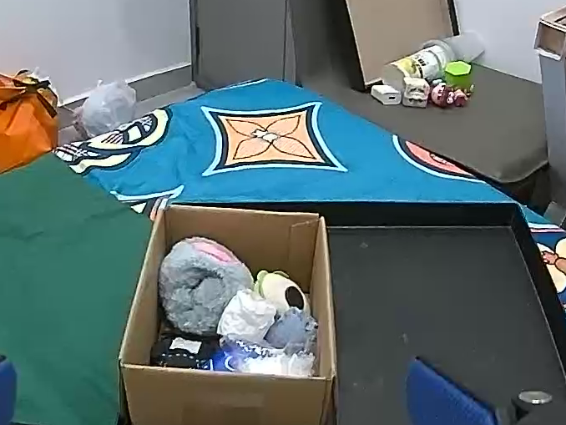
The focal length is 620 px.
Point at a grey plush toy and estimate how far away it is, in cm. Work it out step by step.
Pixel: (201, 285)
Edges: (169, 321), (226, 248)
Size in the image = sqrt((226 - 169)**2 + (321 - 248)**2) = 93 px
Real size ~ 8.1 cm
Distance from the camera = focal length * real size / size in the image = 620 * 8.1 / 93 = 54.0 cm
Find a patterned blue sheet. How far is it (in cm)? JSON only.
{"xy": [264, 148], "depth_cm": 85.3}
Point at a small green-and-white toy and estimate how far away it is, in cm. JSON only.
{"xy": [278, 287], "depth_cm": 54.4}
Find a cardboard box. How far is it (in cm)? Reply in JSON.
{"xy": [230, 407], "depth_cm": 42.5}
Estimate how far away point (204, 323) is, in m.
0.523
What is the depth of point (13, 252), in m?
0.693
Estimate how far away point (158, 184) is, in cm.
79.2
